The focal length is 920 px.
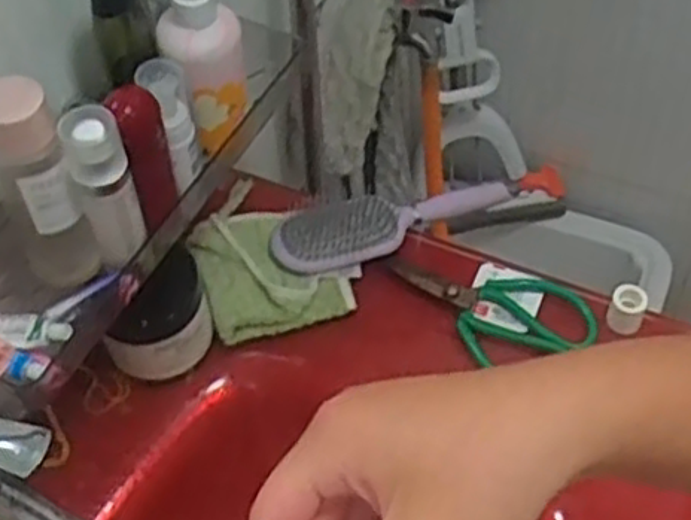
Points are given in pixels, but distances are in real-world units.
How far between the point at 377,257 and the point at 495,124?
50.5 cm

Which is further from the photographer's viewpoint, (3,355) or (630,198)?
(630,198)

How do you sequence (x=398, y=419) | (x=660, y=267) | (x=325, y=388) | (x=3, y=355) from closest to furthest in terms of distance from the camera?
(x=398, y=419) → (x=3, y=355) → (x=325, y=388) → (x=660, y=267)

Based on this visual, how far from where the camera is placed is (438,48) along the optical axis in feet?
3.605

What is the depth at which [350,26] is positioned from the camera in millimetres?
1001

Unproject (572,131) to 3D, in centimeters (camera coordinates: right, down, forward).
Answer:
(32.3, -18.2, 130.8)

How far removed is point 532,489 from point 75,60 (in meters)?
0.495

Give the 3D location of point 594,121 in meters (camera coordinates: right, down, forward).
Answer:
(0.349, -0.194, 1.284)

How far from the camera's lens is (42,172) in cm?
57.1

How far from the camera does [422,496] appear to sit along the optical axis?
31.8cm

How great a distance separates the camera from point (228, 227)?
2.816 ft

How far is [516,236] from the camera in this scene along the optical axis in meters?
1.361

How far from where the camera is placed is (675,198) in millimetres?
1308

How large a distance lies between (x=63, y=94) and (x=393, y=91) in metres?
0.499

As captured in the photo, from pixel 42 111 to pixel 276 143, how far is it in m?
0.501

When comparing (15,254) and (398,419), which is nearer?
(398,419)

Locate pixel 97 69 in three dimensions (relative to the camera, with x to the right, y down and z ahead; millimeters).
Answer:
(-184, -142, 681)

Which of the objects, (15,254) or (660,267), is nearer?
(15,254)

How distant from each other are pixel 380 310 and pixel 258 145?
1.044 feet

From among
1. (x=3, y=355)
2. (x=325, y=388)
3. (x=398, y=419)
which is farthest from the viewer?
(x=325, y=388)

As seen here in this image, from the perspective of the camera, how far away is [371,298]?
81.5 cm

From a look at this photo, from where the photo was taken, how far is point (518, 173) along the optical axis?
133.7cm

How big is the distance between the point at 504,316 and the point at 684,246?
675 mm
